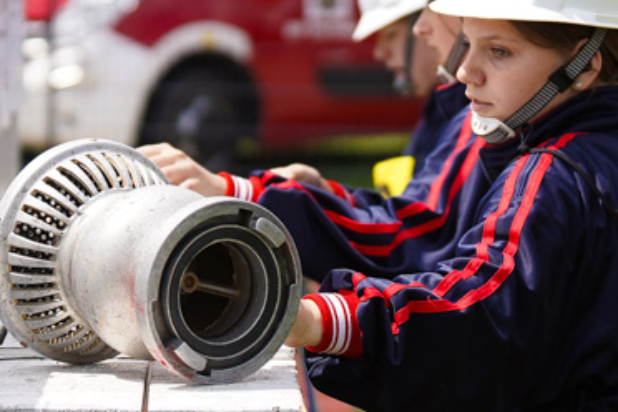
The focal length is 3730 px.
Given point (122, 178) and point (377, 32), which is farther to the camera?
point (377, 32)

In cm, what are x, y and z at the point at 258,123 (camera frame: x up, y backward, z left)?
(55, -2479, 34)

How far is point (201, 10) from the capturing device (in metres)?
24.1

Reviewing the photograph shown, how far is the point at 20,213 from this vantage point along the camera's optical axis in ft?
19.5

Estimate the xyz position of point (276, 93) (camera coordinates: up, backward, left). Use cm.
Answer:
(74, -2476, 21)

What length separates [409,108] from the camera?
2517 cm

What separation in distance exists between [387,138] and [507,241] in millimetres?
25591

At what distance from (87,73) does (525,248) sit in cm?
1802

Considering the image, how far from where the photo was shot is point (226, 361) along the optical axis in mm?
5599

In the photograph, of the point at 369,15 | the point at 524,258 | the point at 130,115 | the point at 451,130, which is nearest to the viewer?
the point at 524,258

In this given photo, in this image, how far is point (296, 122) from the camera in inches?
985

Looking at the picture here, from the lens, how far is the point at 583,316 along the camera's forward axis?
556 cm

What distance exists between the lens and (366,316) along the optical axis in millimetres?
5410

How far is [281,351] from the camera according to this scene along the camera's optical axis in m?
6.30

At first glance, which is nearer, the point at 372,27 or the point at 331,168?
the point at 372,27

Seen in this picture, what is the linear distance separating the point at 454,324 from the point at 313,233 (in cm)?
164

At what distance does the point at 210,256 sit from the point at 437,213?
138 centimetres

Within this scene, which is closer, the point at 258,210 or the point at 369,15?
the point at 258,210

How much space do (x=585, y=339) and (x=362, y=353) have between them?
0.35 m

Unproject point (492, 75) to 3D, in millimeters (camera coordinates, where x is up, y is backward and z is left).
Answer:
(207, -5928, -291)

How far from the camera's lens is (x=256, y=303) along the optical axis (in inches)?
219

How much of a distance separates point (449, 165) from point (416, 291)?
6.09ft

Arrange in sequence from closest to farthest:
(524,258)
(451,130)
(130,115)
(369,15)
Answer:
(524,258), (451,130), (369,15), (130,115)
